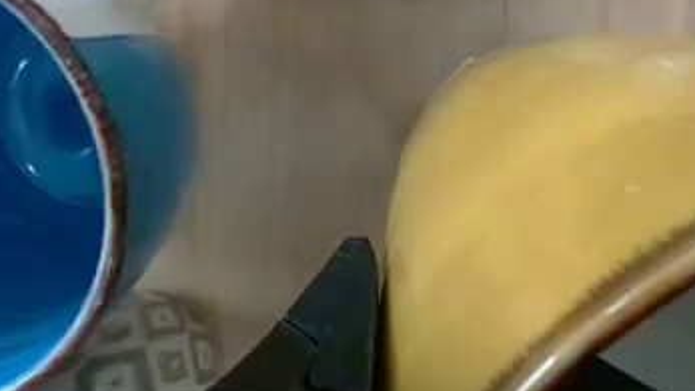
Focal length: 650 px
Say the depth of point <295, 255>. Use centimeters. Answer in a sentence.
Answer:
The distance from the camera to point <295, 255> is 22 cm.
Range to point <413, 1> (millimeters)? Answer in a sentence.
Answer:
From the lens, point <413, 1> is about 196 mm away.
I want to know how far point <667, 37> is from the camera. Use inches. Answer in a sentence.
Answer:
Relative to the camera, point <667, 37> sits at a depth of 9 in.
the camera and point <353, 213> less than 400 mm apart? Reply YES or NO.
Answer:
YES
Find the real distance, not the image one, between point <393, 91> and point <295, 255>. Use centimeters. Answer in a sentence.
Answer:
In the real scene, point <393, 91> and point <295, 255> are separated by 6 cm, point to point.
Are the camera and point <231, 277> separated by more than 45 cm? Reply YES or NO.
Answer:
NO
